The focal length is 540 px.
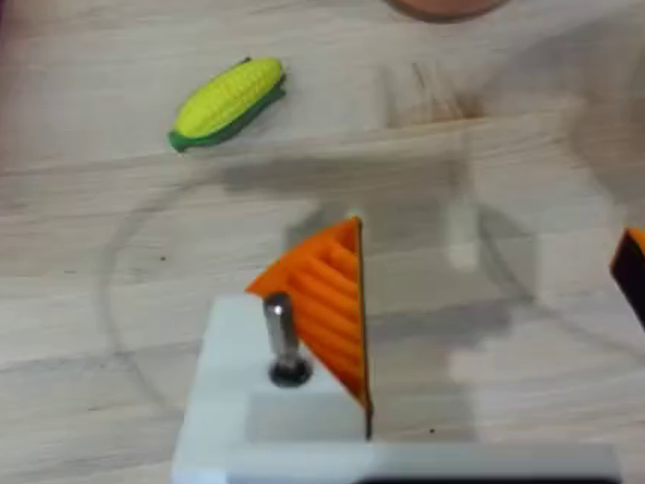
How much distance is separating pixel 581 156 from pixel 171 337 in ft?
1.13

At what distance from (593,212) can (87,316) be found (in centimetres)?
39.4

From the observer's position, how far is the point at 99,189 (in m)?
0.42

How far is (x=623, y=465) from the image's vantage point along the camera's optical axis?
40.5cm

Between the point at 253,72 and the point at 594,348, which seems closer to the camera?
the point at 253,72

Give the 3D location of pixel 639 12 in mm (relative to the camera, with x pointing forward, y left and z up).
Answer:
(421, -252, 182)

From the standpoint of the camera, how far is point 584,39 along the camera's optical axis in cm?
42.1

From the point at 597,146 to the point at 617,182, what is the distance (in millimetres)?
32

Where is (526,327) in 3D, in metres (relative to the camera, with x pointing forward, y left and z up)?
(0.410, -0.157, -0.066)

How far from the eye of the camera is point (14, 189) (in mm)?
427

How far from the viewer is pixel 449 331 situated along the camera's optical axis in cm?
41.1

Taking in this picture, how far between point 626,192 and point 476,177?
4.67 inches

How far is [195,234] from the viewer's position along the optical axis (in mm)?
420

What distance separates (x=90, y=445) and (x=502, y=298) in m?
0.33

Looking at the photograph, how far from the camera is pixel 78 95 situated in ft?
1.41

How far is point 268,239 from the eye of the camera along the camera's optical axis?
418mm

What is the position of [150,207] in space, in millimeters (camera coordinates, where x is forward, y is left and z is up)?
(422, 129, 26)

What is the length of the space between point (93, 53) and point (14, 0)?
2.66 inches

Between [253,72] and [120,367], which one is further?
[120,367]

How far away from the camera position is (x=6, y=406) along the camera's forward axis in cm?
41.5
